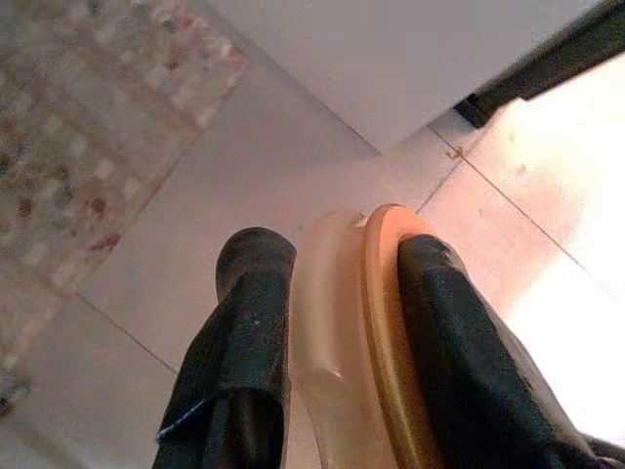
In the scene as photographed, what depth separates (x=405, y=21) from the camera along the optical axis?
12.75 inches

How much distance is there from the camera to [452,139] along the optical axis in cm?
69.1

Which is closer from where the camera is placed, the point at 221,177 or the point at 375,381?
the point at 375,381

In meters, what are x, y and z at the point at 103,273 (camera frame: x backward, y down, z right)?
(-0.652, 0.065, -0.354)

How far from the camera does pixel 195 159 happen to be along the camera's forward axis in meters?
0.658

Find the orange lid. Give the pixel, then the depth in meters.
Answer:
[376, 332], 0.065 meters

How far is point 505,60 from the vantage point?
284mm

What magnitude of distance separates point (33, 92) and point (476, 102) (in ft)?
2.317

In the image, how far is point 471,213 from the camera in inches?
27.43

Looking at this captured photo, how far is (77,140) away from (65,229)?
0.147m

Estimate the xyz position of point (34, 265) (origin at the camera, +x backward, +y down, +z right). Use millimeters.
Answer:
(-643, 51, -461)

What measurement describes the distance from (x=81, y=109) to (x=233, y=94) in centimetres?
24.8

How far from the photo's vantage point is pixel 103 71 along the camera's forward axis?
2.102ft

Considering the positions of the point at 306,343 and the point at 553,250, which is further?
the point at 553,250

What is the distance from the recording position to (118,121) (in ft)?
2.118

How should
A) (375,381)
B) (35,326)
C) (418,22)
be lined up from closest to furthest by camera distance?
1. (375,381)
2. (418,22)
3. (35,326)

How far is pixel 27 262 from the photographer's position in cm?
64.2

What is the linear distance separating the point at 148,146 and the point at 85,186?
0.401 ft
